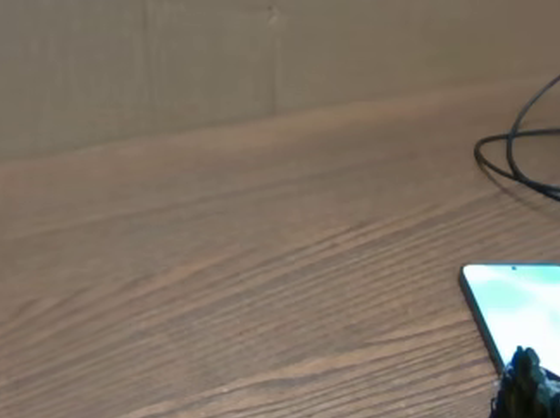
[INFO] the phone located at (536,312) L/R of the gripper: right
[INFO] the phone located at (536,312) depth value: 34.8 centimetres
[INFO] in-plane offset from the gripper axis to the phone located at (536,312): 18.5 centimetres to the right / 14.8 centimetres down
